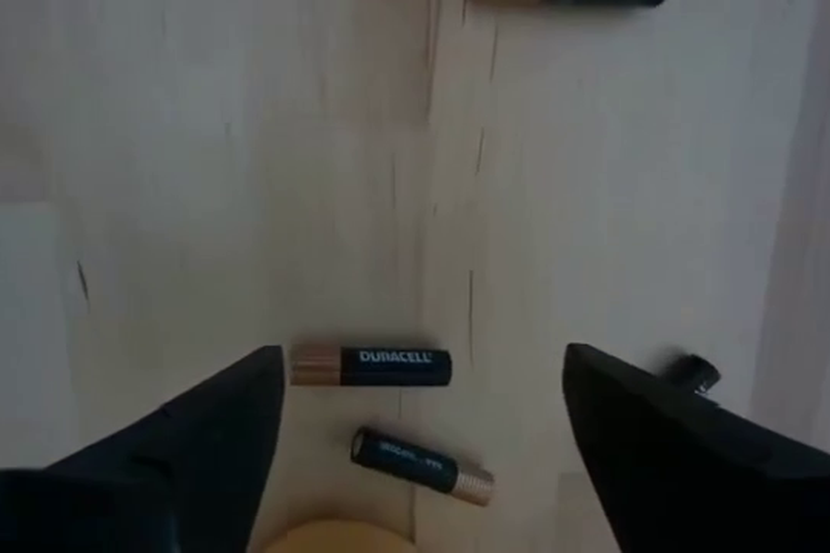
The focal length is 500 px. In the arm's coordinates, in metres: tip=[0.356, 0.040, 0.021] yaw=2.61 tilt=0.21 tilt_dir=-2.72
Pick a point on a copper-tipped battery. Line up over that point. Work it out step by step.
Copper-tipped battery: pixel (328, 366)
Spot straight below the gripper: (391, 327)
Offset right in the image ≈ -0.017 m
Offset up in the image ≈ -0.008 m
Image right, in the arm's axes = (cos(yaw), sin(yaw)) = (cos(2.61), sin(2.61)) = (-0.862, 0.507)
Image up, in the arm's axes = (-sin(yaw), cos(yaw)) = (-0.507, -0.862)
Move = offset right * image right + offset up * image up = -0.017 * (-0.862, 0.507) + (-0.008) * (-0.507, -0.862) = (0.019, -0.002) m
New position = tip + move = (0.356, 0.040) + (0.019, -0.002) = (0.375, 0.038) m
Length of the move = sqrt(0.019^2 + (-0.002)^2) = 0.019 m
Lined up before the move (within 0.02 m)? 0.019 < 0.02, so yes
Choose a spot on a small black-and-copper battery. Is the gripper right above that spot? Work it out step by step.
Small black-and-copper battery: pixel (383, 453)
Spot straight below the gripper: (391, 327)
Offset right in the image ≈ -0.003 m
Offset up in the image ≈ -0.034 m
Image right, in the arm's axes = (cos(yaw), sin(yaw)) = (cos(2.61), sin(2.61)) = (-0.862, 0.507)
Image up, in the arm's axes = (-sin(yaw), cos(yaw)) = (-0.507, -0.862)
Move = offset right * image right + offset up * image up = -0.003 * (-0.862, 0.507) + (-0.034) * (-0.507, -0.862) = (0.020, 0.028) m
New position = tip + move = (0.356, 0.040) + (0.020, 0.028) = (0.376, 0.068) m
Length of the move = sqrt(0.020^2 + 0.028^2) = 0.034 m
Lined up (within 0.02 m)? 0.034 >= 0.02, so no
